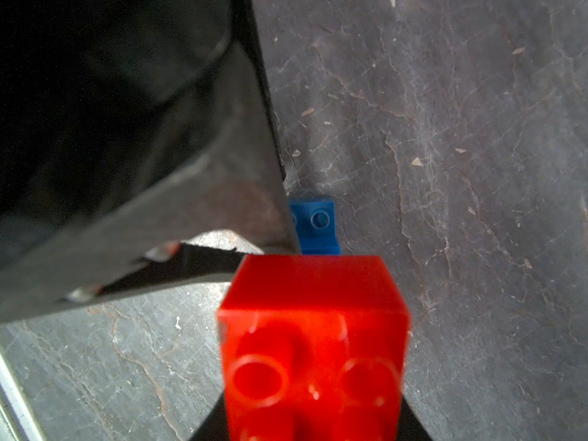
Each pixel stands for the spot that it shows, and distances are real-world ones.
As the crow flies, point 451,372 to point 361,142 is 0.147 meters.
Looking through the camera, point 468,237 is about 0.139 meters away.
Out of point 269,288 and point 449,357, the one further from the camera is point 449,357.
